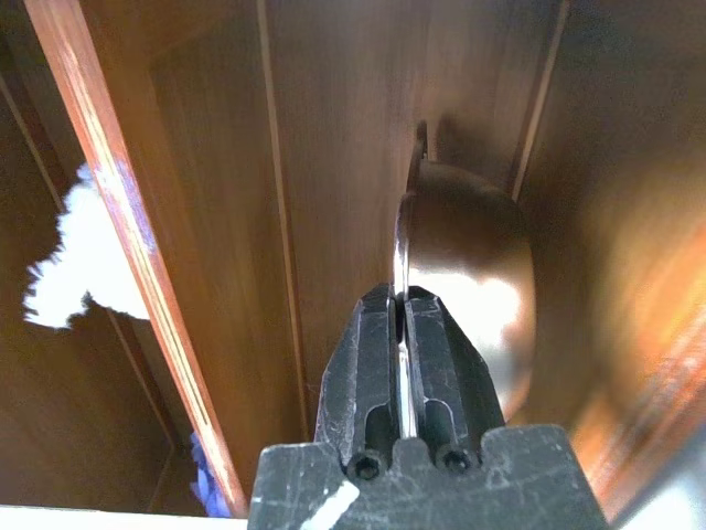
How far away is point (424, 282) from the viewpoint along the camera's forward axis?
0.418 feet

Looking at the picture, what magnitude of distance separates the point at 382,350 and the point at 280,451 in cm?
2.8

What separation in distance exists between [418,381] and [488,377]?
0.015 meters

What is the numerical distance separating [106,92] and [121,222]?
4.3cm

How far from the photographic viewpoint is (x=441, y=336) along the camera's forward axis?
8.7 cm

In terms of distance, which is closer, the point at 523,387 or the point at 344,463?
the point at 344,463

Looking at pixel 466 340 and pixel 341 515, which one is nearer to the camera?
pixel 341 515

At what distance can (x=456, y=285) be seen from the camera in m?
0.130

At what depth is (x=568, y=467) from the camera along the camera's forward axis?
0.199 feet

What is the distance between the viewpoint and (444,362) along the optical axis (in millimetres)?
80

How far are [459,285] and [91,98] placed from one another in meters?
0.118

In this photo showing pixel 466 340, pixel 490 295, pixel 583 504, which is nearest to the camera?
pixel 583 504

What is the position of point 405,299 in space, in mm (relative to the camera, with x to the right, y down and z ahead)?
(14, 8, 105)

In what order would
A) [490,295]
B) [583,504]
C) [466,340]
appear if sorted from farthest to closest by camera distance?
[490,295] → [466,340] → [583,504]

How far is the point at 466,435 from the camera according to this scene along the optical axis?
0.224ft

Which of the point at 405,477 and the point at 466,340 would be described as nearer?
the point at 405,477

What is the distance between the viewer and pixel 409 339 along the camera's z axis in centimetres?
8.7

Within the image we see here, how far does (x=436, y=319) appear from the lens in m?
0.091

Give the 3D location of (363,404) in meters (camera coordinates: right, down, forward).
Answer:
(0.003, 0.024, 0.074)

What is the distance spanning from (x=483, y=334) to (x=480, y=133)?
178 millimetres

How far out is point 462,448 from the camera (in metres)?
0.065

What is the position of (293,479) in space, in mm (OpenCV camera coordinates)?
(-8, 31, 63)
